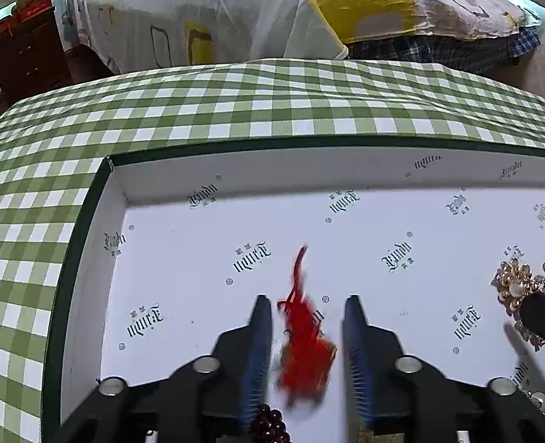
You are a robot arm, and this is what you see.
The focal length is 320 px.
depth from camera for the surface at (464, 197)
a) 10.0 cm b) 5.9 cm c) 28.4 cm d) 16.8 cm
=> d) 16.8 cm
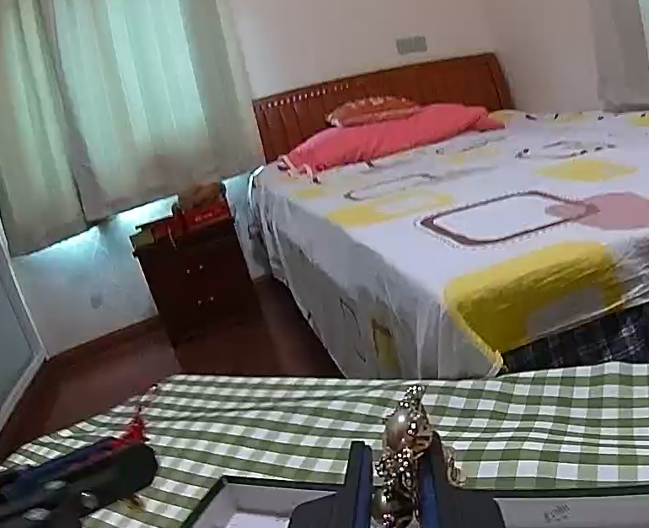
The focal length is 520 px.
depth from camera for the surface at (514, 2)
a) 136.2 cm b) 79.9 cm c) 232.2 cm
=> c) 232.2 cm
